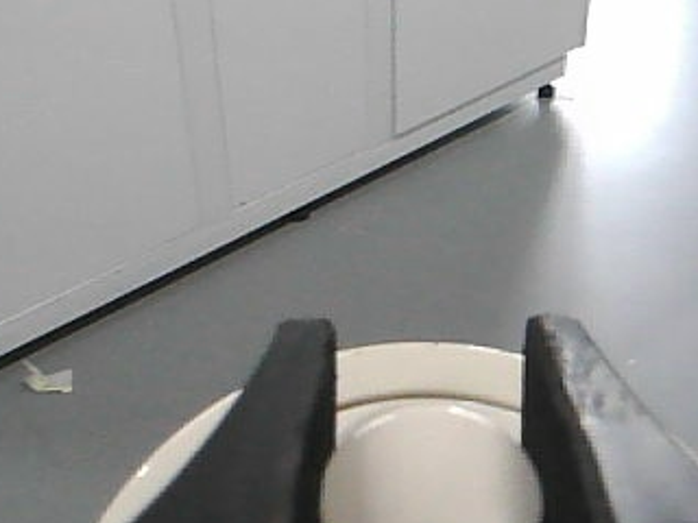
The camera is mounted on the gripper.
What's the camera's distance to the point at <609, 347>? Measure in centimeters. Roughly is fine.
Approximately 159cm
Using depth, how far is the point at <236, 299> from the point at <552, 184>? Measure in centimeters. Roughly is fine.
Approximately 61cm
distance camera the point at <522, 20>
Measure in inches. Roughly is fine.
Approximately 78in
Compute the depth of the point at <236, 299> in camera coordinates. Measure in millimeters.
Approximately 1722mm
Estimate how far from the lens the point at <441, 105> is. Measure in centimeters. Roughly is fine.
Approximately 195cm
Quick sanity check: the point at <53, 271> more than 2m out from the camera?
No
